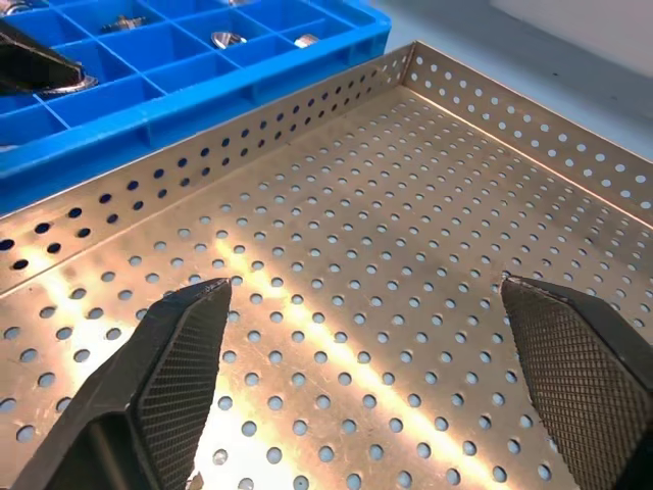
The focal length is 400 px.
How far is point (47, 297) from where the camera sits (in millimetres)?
205

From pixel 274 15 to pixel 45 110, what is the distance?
249mm

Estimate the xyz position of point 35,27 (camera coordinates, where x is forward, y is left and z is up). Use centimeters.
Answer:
(29.8, 21.1, 16.2)

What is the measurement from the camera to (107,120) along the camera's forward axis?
22.2cm

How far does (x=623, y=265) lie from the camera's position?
0.287 m

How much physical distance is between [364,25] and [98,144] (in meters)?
0.272

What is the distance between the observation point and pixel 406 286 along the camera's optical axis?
0.246 metres

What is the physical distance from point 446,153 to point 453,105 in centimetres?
6.8

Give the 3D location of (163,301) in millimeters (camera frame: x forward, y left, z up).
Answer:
(81, 31, -11)

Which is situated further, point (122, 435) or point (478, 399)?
point (478, 399)

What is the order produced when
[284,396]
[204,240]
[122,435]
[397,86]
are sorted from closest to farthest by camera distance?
[122,435] → [284,396] → [204,240] → [397,86]

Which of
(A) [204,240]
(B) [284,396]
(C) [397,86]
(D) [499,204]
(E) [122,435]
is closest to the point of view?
(E) [122,435]

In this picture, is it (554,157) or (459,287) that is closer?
(459,287)

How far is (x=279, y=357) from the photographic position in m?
0.205

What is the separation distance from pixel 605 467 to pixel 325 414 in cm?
13.9

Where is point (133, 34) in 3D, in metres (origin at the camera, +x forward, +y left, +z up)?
(0.310, 0.144, 0.164)

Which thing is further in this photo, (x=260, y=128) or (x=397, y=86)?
(x=397, y=86)

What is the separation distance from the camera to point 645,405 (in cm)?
5.9

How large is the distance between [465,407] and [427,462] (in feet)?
0.120

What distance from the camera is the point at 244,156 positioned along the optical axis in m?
0.283

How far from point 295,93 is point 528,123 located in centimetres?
20.5

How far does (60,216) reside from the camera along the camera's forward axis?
0.661 feet

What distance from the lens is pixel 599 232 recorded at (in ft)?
1.002
